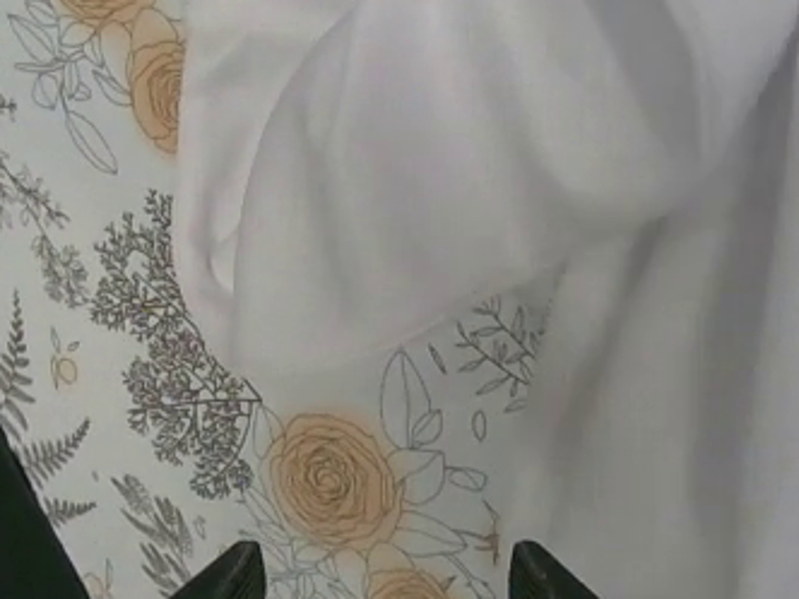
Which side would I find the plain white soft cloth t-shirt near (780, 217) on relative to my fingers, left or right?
Right.

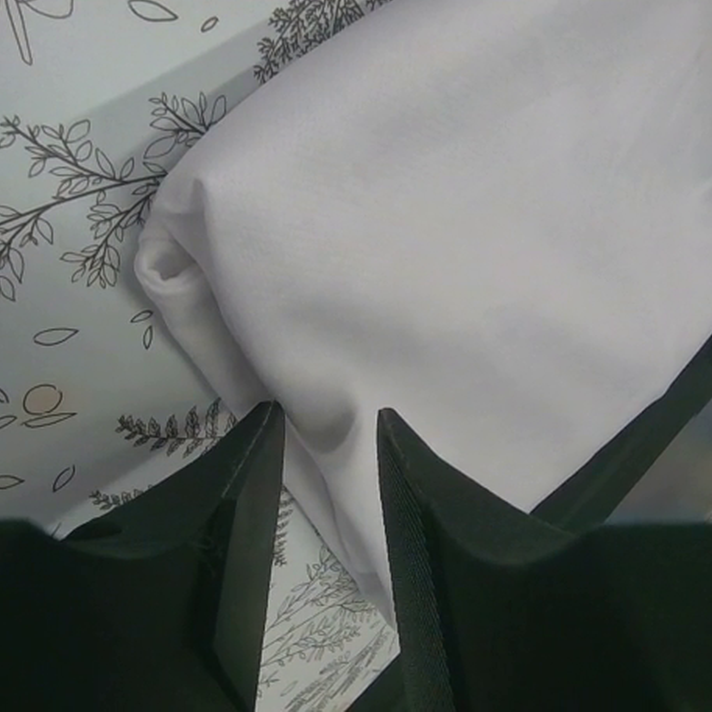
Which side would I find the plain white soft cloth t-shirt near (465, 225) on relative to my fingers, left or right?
Right.

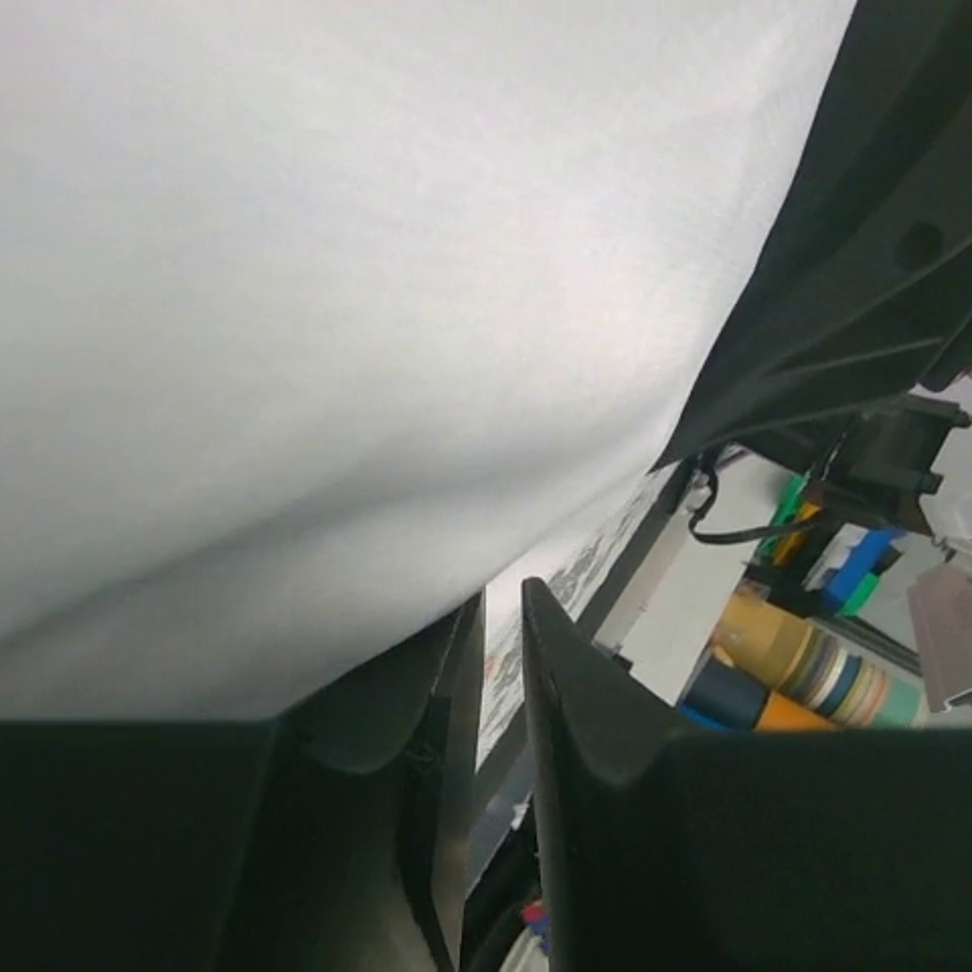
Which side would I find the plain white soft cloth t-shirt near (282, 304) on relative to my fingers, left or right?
Left.

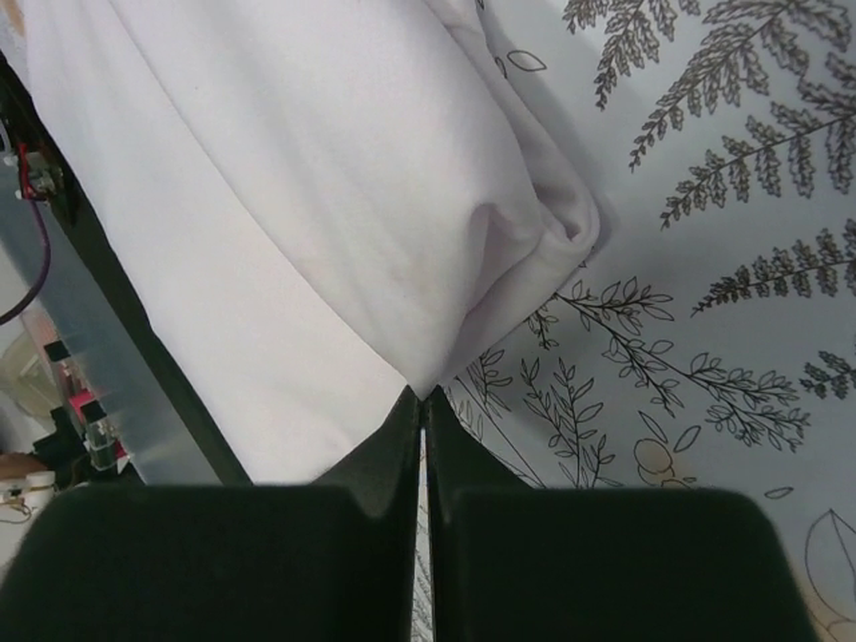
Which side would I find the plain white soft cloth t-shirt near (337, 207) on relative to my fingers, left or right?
Left.

